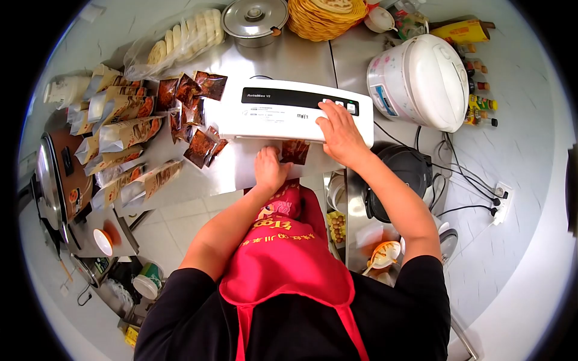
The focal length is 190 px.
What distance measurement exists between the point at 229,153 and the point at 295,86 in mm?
280

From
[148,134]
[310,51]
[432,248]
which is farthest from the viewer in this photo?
[310,51]

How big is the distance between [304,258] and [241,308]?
0.149 meters

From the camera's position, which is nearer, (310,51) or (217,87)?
(217,87)

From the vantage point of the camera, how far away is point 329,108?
14.11 inches

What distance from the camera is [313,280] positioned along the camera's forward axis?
25.8cm

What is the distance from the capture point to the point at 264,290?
0.220m

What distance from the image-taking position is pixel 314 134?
41.1 centimetres

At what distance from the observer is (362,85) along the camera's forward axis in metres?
0.503

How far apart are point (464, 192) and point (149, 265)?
104.27 inches

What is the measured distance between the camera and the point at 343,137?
366mm

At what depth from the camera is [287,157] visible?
1.762 ft

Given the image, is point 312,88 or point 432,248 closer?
point 432,248

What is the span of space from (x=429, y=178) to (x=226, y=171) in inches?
28.57

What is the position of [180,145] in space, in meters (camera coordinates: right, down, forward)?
(-0.374, -0.140, 0.484)

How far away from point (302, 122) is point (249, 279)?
33.7cm

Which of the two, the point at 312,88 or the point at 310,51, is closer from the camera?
the point at 312,88

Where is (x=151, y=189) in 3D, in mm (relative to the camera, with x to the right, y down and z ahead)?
(-355, -1, 342)

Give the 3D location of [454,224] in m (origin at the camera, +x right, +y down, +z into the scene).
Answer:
(0.832, 0.184, 0.718)

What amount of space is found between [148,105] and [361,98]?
2.015 feet

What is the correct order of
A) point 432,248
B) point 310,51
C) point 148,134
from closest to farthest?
1. point 432,248
2. point 148,134
3. point 310,51

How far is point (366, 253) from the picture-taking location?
2.552 feet

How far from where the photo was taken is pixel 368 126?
43.1cm
